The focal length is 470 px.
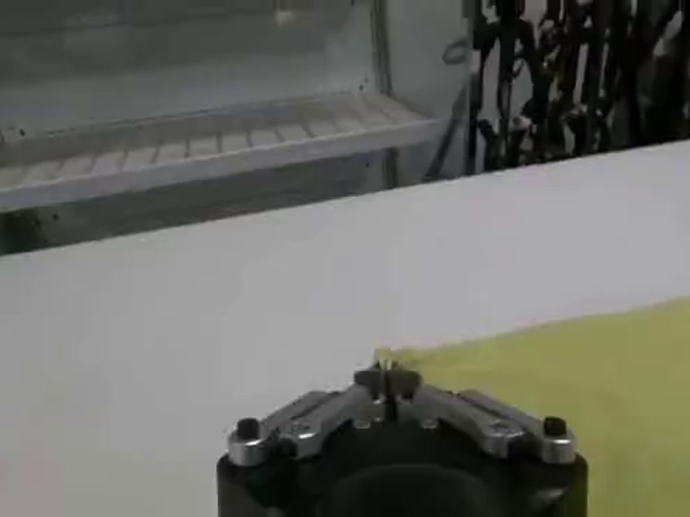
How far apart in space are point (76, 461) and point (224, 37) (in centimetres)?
106.8

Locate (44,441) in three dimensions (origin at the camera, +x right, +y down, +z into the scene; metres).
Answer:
(-0.143, 0.087, 0.222)

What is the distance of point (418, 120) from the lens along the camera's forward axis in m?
0.93

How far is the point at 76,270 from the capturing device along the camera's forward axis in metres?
0.37

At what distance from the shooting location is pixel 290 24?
3.613 feet

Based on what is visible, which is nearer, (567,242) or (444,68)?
(567,242)

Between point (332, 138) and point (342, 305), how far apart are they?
0.63m

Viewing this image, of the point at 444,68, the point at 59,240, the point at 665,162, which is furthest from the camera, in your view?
the point at 59,240

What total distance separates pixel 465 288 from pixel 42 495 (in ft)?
0.80

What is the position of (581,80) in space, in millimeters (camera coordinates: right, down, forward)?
(591, -444, 1140)

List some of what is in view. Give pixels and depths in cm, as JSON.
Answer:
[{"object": "green cloth", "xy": [582, 409], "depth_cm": 20.4}, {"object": "table", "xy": [190, 323], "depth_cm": 29.5}]

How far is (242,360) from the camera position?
26.0 centimetres

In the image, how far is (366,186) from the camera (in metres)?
1.28

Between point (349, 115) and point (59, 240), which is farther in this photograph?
point (59, 240)

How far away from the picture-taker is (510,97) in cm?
101.0

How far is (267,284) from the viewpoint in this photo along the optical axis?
0.33 m

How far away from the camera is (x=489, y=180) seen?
45.7 centimetres

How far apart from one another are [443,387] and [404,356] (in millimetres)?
30
